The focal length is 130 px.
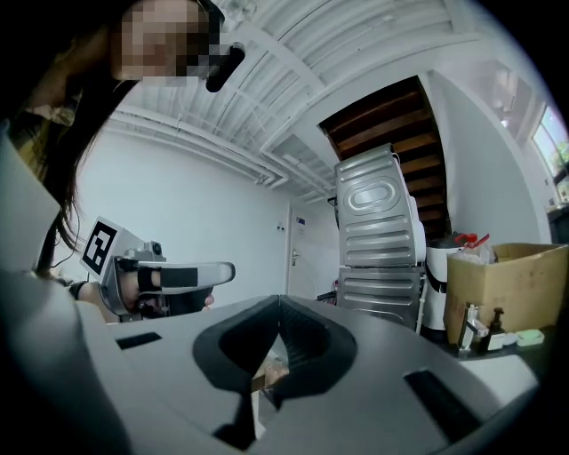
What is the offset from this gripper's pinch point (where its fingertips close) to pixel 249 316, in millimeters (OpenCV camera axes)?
(-15, 4, -30)

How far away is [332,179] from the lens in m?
2.554

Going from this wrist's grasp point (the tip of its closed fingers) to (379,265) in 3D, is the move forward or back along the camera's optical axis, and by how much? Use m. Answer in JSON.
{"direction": "forward", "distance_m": 0.561}

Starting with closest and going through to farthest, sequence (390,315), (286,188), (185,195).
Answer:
(390,315) < (185,195) < (286,188)

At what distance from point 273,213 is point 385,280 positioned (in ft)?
6.456

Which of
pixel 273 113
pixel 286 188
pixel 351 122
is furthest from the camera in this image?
pixel 286 188

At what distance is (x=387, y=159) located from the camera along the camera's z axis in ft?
2.332

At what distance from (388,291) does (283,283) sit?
1873mm

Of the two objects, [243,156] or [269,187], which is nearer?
[243,156]

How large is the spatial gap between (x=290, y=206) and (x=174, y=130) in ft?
7.252

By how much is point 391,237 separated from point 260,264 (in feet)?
5.815

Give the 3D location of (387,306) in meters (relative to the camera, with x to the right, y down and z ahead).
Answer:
(0.579, 0.431, 0.577)

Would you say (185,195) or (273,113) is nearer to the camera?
(273,113)

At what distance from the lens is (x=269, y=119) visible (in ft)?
4.615

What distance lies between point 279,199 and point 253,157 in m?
0.955

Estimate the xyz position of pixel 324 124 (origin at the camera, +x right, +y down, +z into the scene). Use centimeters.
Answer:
(49.4, -125.6, 134.9)

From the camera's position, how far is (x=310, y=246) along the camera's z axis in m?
2.856

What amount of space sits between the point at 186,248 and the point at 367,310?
6.068 feet

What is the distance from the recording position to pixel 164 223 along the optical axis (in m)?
1.280

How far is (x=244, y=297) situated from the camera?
1.783 m

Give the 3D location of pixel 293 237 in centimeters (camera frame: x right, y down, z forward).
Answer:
(20.6, 17.1, 256.7)

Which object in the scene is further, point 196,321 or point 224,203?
point 224,203

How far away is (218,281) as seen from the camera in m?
0.128

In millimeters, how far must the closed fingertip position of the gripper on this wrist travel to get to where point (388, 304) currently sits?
838

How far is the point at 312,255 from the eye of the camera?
284.4 centimetres

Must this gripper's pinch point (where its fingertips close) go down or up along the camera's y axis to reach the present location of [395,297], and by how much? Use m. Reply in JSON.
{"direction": "down", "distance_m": 0.320}

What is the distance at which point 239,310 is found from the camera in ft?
0.268
